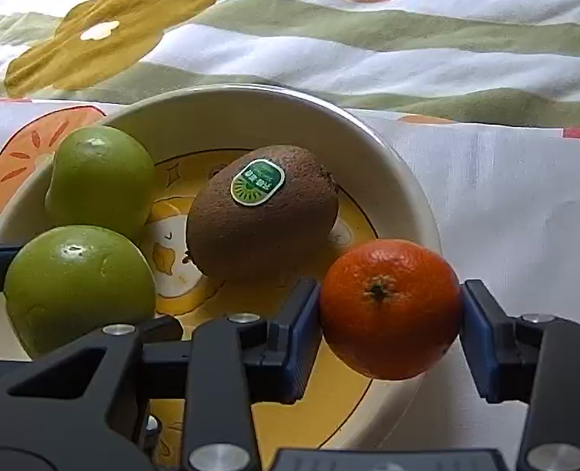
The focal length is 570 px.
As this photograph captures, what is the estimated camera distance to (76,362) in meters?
0.089

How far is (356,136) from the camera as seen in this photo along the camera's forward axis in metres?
0.234

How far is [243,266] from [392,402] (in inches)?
3.16

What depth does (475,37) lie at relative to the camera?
1.851 feet

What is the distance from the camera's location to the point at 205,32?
0.626 meters

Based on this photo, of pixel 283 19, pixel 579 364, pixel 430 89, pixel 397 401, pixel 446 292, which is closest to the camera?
pixel 579 364

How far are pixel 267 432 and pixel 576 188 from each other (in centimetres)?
17.0

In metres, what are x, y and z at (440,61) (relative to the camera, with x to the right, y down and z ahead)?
(0.152, -0.176, 0.551)

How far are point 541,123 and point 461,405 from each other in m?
0.360

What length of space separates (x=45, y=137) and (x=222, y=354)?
28.4 centimetres

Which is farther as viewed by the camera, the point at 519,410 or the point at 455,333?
the point at 519,410

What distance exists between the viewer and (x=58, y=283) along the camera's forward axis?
163 millimetres

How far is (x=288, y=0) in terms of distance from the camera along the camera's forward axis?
2.109 feet

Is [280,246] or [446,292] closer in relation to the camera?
[446,292]

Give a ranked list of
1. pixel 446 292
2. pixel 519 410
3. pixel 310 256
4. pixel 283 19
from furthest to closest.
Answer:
pixel 283 19
pixel 310 256
pixel 519 410
pixel 446 292

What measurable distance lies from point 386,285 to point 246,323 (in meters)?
0.036

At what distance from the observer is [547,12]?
56.4 centimetres

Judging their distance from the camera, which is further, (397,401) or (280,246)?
(280,246)

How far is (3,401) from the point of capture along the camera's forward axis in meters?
0.070

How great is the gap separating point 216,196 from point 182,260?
0.146 feet

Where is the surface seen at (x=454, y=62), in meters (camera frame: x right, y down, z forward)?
(0.165, -0.175, 0.546)

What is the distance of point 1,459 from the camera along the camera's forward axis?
0.059 meters

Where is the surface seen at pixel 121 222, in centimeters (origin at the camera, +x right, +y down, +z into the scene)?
(-7.2, -0.4, 23.8)
